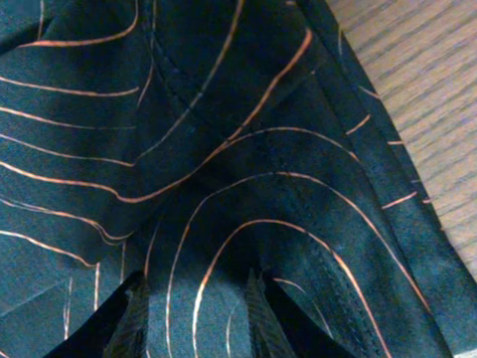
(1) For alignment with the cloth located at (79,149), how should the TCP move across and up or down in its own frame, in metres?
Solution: Shift 0.031 m left and 0.042 m up.
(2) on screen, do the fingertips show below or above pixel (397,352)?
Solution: The fingertips appear above pixel (397,352) in the photo.
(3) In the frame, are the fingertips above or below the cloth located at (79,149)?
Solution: The fingertips appear below the cloth located at (79,149) in the frame.
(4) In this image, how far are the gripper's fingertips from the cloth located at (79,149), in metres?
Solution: About 0.053 m from the cloth located at (79,149).
